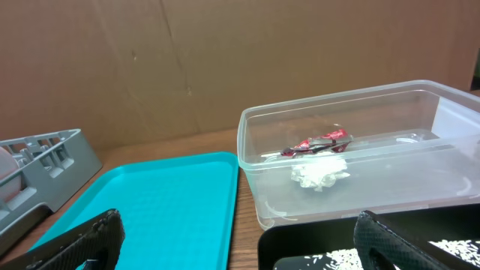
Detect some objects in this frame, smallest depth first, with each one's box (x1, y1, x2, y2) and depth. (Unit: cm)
- black tray: [258, 204, 480, 270], 25.1 cm
- clear plastic container: [237, 80, 480, 230], 25.3 cm
- crumpled white paper: [291, 152, 350, 192], 27.6 cm
- blue tray: [35, 152, 238, 269], 38.5 cm
- red snack wrapper: [280, 128, 352, 157], 39.5 cm
- gray dish rack: [0, 129, 102, 256], 47.7 cm

